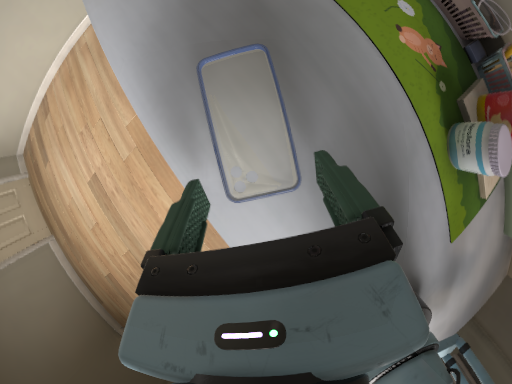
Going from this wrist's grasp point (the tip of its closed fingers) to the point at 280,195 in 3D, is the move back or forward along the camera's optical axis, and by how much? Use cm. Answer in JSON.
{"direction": "forward", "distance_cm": 3.6}

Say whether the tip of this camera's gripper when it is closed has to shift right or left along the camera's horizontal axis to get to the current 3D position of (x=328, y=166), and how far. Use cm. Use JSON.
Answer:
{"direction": "right", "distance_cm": 4.4}

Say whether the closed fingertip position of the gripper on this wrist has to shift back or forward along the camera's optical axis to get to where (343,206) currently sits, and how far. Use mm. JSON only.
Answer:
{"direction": "back", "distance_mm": 65}

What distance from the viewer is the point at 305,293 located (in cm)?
4.7

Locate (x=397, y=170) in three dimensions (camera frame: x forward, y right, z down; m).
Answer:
(0.174, 0.155, -0.024)

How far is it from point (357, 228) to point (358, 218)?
0.066 ft

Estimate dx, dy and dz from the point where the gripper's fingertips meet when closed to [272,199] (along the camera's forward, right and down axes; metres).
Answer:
(0.037, 0.014, 0.017)

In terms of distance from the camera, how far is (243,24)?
0.15 m

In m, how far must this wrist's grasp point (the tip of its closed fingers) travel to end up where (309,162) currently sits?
0.06

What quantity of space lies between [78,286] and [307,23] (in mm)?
2444

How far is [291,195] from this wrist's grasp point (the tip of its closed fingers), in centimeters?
5.0

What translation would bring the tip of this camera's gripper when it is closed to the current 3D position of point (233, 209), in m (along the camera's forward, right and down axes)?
(0.042, -0.025, 0.027)

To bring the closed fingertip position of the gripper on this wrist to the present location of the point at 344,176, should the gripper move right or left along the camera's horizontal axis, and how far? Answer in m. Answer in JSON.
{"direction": "right", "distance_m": 0.049}

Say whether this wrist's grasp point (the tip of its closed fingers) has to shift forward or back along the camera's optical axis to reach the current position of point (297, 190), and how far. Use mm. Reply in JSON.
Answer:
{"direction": "forward", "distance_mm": 34}

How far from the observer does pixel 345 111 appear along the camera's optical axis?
16.6cm

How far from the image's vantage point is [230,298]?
51 mm

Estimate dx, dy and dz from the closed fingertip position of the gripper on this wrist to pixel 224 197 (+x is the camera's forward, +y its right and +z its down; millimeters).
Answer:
(40, -34, 15)

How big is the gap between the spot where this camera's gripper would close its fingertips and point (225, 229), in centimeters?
7.7

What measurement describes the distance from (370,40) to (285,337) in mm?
260

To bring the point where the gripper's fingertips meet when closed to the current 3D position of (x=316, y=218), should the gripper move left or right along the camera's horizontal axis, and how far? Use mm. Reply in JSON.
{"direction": "right", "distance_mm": 60}
